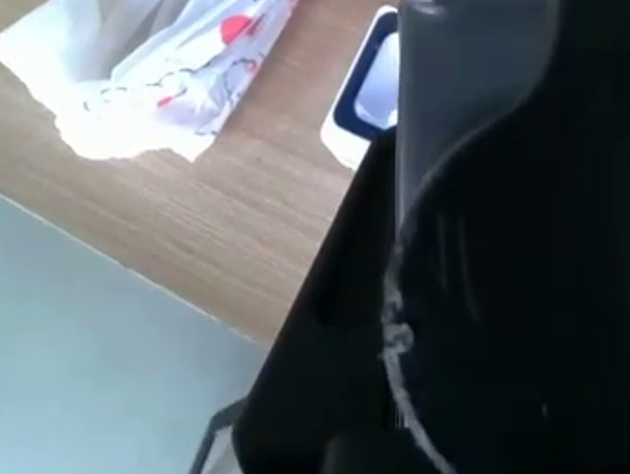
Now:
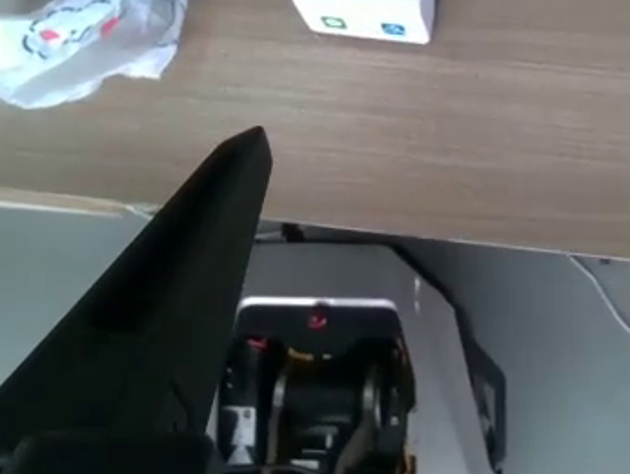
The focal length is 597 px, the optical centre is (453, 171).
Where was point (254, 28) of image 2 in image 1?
[291, 140]
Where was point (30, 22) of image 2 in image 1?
[90, 90]
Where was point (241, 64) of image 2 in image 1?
[268, 171]
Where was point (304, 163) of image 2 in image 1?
[288, 288]
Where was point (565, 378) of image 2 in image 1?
out of view
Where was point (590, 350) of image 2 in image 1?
out of view
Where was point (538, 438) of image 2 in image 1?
out of view
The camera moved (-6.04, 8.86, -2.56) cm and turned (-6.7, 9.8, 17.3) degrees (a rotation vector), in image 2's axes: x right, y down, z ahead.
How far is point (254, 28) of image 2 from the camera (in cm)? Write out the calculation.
Same point in image 1: (291, 140)
Lens distortion: small
With the camera's turn undone = (291, 140) rotated by (6.7, -9.8, -17.3) degrees = (161, 136)
Parallax in y = 136 - 28 = 108 px
Pixels from centre = 136 - 171 = -35 px
Depth = (focal length * move down - pixels from centre * move ahead) / parallax = (597 * 8.86 - (-35) * (-2.56)) / 108 = (5289.42 - 89.6) / 108 = 5199.82 / 108 = 48.1 cm
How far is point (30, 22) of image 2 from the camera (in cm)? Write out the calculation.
Same point in image 1: (90, 90)
Lens distortion: too large to triangulate
Estimated depth ≈ 39.9 cm
